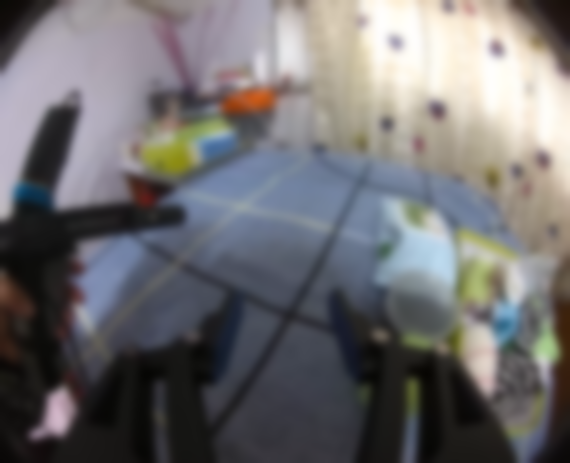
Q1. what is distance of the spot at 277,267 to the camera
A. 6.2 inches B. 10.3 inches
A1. B.

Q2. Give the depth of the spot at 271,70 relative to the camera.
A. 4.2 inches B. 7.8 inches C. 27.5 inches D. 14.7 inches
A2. C.

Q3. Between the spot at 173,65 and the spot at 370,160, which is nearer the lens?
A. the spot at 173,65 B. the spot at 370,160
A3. B.

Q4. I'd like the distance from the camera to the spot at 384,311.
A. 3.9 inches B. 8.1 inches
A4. B.

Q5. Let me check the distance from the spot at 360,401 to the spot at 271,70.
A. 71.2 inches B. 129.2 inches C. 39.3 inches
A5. C.

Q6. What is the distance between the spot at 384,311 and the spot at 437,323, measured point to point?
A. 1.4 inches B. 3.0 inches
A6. B.

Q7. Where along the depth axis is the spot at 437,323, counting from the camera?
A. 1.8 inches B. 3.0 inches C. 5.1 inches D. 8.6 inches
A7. C.

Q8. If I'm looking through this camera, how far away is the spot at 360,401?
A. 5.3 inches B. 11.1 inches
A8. A.

